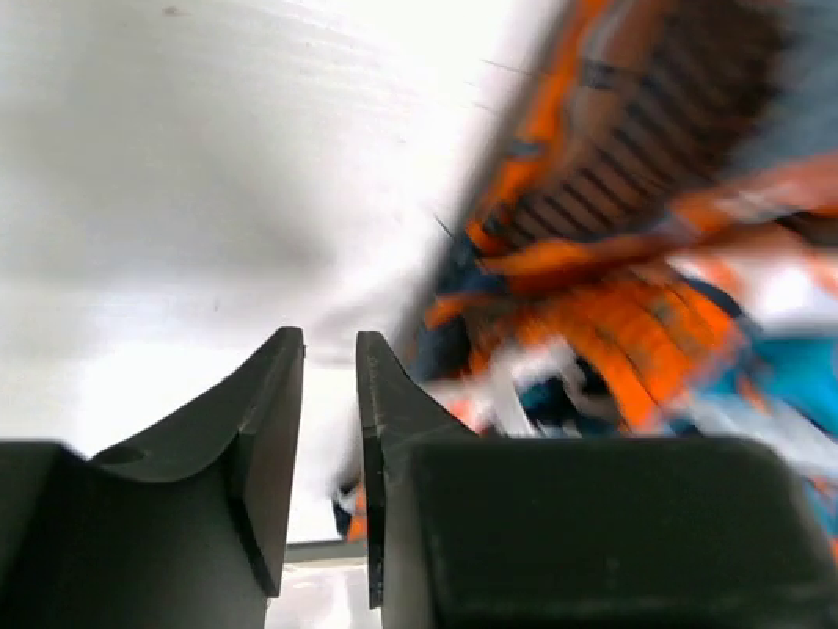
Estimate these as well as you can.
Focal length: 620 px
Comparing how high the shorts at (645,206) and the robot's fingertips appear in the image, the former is higher.
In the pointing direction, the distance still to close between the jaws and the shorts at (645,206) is 2 cm.
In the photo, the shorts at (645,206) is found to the right of the gripper.
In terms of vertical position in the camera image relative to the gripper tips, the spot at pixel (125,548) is further down.
